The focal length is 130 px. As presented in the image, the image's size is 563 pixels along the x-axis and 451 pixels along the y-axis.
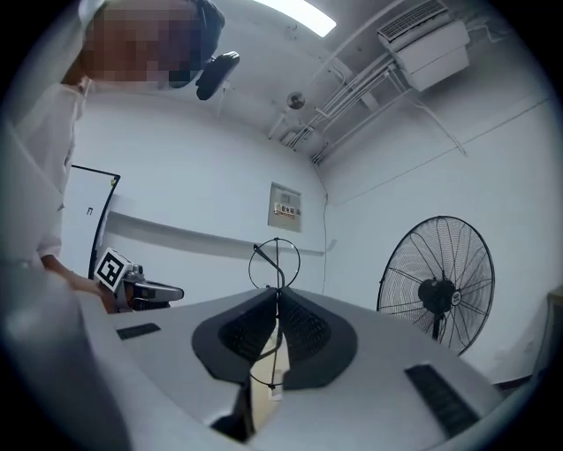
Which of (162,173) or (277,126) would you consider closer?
(162,173)

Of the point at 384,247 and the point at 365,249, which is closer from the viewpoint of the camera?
the point at 384,247

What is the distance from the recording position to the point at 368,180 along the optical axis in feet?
4.801

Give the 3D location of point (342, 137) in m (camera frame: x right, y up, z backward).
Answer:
(0.936, 1.351, -1.726)

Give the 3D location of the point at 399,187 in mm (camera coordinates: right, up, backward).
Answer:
(1248, 396, -1119)

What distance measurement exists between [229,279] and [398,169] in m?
2.122

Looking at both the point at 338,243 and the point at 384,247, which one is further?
the point at 338,243

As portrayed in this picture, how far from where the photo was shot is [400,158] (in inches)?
43.36

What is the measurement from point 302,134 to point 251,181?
3.771 ft

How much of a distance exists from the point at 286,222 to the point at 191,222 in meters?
1.007

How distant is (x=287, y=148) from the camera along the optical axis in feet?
6.490

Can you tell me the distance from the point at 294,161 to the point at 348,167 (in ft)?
2.688

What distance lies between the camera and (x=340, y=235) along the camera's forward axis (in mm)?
1700

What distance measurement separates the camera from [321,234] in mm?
1786

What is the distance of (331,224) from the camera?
72.44 inches

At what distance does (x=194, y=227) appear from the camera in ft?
3.340

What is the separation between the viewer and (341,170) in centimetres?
185.1

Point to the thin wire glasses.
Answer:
[274, 263]
